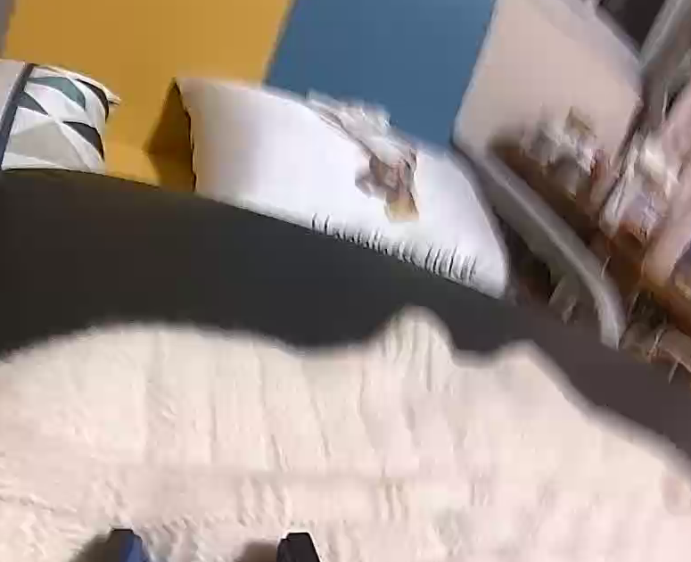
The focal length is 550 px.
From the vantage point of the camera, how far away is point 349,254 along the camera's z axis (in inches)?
12.93

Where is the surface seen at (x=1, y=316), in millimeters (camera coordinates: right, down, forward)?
(-119, 8, 166)

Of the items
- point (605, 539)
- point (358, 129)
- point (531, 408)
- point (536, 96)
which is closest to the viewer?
point (605, 539)

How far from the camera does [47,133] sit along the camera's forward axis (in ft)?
1.59

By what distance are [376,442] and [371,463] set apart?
0.037ft

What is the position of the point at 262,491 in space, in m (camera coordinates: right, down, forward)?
(-0.022, 0.057, 0.141)

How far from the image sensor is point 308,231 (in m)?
0.33

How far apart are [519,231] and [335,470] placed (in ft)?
2.49

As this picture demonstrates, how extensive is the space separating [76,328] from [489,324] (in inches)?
10.55

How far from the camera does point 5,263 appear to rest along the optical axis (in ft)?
0.62

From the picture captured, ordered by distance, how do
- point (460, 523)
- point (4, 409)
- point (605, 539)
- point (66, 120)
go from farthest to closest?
point (66, 120) → point (605, 539) → point (460, 523) → point (4, 409)

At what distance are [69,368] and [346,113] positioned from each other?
71.8cm

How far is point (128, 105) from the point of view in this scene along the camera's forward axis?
2.408 ft

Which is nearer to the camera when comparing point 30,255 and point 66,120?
point 30,255

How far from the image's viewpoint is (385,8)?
83.8 centimetres

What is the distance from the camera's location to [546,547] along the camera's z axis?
189mm

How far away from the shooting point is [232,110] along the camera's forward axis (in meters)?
0.70

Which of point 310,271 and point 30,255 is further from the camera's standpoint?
point 310,271

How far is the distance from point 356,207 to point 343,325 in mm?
443

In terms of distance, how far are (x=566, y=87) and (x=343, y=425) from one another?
57.28 inches

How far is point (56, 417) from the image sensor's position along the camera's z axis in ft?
0.41

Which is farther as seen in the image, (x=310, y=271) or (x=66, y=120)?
(x=66, y=120)

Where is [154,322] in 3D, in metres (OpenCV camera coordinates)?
(-0.073, 0.015, 0.202)
